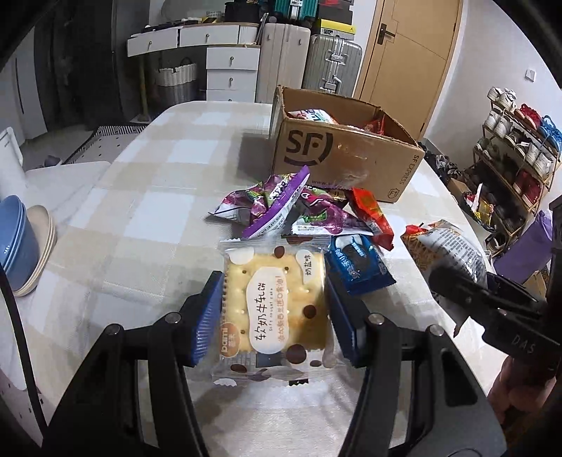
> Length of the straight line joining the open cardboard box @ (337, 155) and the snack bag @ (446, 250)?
about 7.4 inches
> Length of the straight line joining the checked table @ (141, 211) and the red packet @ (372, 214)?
about 11.7 inches
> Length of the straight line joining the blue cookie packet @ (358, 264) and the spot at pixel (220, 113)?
about 19.9 inches
